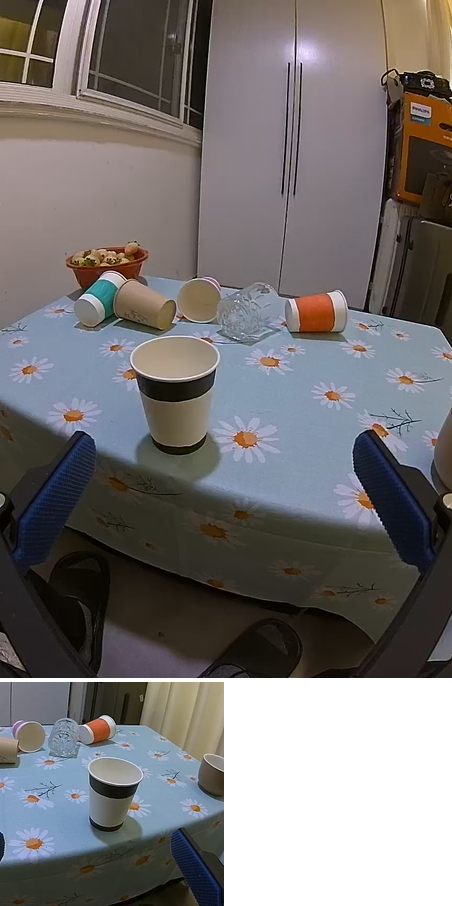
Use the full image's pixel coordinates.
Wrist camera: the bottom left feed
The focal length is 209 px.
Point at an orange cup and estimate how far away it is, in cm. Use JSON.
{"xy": [97, 729], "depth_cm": 55.3}
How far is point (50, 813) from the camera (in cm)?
32.0
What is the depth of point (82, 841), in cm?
27.8
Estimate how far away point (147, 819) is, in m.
0.333
